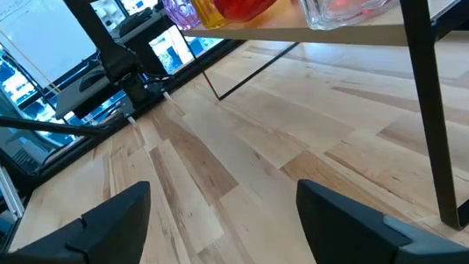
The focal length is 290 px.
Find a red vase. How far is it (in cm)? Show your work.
Location: (242, 1)
Edge pixels: (215, 3), (273, 3)
Span in the image = 273 - 215 = 58 px
Physical span ≈ 5.0 cm
Distance from the camera = focal length × physical span / span in the image = 290 × 5.0 / 58 = 25.0 cm
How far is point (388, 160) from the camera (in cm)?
25.3
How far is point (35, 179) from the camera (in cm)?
71.9
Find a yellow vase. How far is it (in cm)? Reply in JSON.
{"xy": [213, 20], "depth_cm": 32.6}
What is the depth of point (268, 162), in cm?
33.5
